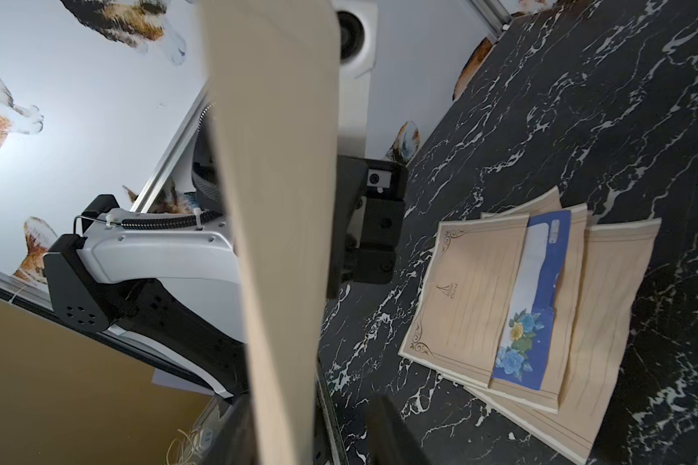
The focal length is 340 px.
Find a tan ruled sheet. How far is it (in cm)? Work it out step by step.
Pixel: (451, 340)
Edges: (442, 372), (490, 219)
Span in the image = sqrt((490 - 442)**2 + (372 - 219)**2) = 160 px
Physical span ~ 18.7 cm
Distance = focal length * physical span / span in the image = 340 * 18.7 / 160 = 39.7 cm
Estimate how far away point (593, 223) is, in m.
0.35
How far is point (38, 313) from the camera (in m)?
0.75
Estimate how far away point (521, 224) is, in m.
0.39
